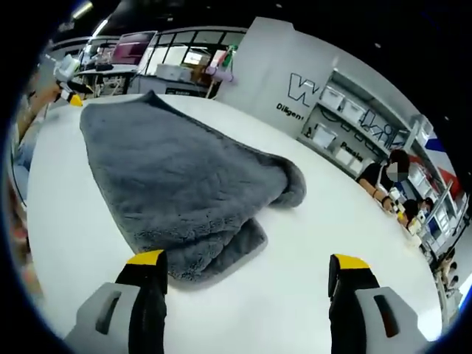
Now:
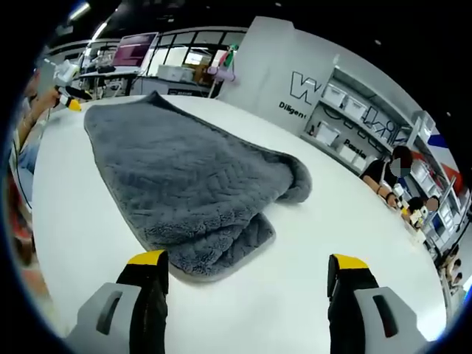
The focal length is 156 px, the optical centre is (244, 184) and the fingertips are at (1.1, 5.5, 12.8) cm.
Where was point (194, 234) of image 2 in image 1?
[183, 240]
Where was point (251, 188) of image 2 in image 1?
[243, 193]
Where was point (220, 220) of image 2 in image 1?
[209, 226]
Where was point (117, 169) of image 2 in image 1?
[109, 171]
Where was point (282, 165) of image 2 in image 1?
[277, 168]
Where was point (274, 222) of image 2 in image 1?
[266, 227]
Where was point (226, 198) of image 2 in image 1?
[216, 203]
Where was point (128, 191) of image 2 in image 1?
[120, 194]
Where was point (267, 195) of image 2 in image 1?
[259, 200]
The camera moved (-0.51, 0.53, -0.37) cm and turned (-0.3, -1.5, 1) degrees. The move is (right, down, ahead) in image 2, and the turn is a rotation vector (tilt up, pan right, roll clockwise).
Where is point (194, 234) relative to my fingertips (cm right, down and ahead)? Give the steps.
Same point in image 1: (183, 240)
Lens distortion: small
Corrected for the turn = (183, 240) rotated by (0.3, 1.5, -1) degrees = (189, 240)
Parallax in y = 240 - 234 = 6 px, too small to triangulate
Estimated depth: about 13.5 cm
Right of the camera: about -4.7 cm
Down from the camera: about 4.7 cm
From the fingertips = (right, down, depth) - fingertips = (-4.7, 4.7, 13.5) - (1.1, 5.5, 12.8) = (-5.8, -0.8, 0.7) cm
Is that point where the fingertips would close? no
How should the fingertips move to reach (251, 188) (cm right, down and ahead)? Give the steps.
Same point in image 1: (243, 193)
Lens distortion: small
Corrected for the turn = (243, 193) rotated by (0.3, 1.5, -1) degrees = (247, 192)
Parallax in x = 247 - 251 = -4 px, too small to triangulate
Estimated depth: about 21.4 cm
Right of the camera = (x - centre x) * depth / focal length = (251 - 244) * 21.4 / 156 = 1.0 cm
Down from the camera = (y - centre y) * depth / focal length = (188 - 184) * 21.4 / 156 = 0.5 cm
From the fingertips = (right, down, depth) - fingertips = (1.0, 0.5, 21.4) - (1.1, 5.5, 12.8) = (-0.1, -5.0, 8.6) cm
Is that point where the fingertips would close? no
